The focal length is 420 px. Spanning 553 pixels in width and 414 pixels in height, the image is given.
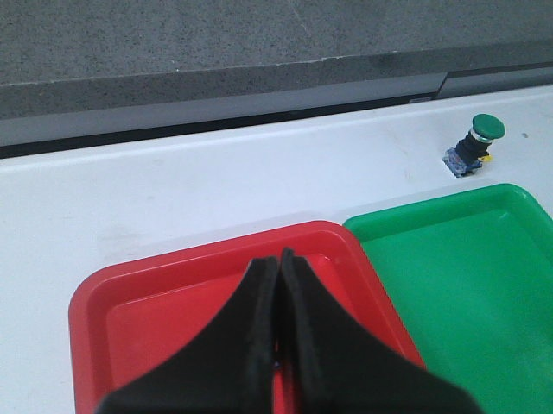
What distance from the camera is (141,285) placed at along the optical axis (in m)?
0.372

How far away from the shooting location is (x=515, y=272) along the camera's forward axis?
45.8 centimetres

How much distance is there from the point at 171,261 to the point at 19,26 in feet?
0.984

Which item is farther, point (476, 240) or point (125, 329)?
point (476, 240)

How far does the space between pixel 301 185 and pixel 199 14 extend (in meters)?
0.237

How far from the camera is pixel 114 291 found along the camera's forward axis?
364 mm

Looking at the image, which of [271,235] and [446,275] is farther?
[446,275]

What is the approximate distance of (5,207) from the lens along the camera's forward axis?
1.380ft

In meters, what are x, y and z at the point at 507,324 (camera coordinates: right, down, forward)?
(0.225, 0.134, 0.418)

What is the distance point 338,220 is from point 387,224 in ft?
0.172

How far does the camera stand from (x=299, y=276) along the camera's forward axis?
0.108 metres

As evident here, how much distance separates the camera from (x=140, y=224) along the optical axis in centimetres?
43.0

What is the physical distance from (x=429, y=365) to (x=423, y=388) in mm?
363

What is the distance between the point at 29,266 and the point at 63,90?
16.8cm

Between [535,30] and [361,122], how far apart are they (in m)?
0.282

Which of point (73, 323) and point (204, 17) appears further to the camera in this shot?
point (204, 17)

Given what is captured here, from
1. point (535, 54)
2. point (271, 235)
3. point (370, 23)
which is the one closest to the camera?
point (271, 235)

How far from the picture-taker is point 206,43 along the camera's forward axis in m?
0.472

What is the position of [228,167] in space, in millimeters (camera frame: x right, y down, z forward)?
(-57, -23, 493)

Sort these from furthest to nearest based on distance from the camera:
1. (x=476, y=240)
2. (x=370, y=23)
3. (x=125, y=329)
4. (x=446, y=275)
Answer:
(x=370, y=23)
(x=476, y=240)
(x=446, y=275)
(x=125, y=329)

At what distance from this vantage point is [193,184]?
1.546 feet

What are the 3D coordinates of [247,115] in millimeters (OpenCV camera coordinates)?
(-38, -93, 540)

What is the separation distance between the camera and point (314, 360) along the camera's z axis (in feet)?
0.228
